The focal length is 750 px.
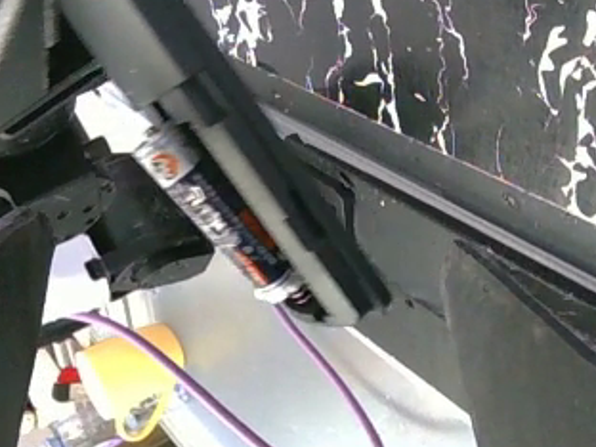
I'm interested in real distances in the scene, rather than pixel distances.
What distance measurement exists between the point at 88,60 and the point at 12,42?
4.4 centimetres

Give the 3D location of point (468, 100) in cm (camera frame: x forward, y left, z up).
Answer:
(37.1, -8.4, 6.1)

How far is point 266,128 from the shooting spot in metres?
0.130

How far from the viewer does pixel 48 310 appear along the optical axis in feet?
1.489

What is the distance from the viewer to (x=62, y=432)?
826 millimetres

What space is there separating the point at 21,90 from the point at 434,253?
0.313m

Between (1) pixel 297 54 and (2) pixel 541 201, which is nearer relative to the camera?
(2) pixel 541 201

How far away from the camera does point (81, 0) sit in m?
0.130

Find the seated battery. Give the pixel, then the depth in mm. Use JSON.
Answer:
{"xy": [205, 201], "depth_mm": 145}

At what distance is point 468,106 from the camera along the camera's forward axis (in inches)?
14.68

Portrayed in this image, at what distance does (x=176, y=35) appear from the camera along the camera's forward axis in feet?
0.403

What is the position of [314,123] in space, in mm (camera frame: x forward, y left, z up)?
(492, -10, 66)

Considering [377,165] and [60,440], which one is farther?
[60,440]

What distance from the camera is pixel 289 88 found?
0.496 metres

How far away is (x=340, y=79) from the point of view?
44.6 centimetres

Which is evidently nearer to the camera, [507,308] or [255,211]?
[507,308]

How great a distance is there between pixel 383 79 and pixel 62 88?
0.264 metres

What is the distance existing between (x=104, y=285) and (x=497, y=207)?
0.237 metres
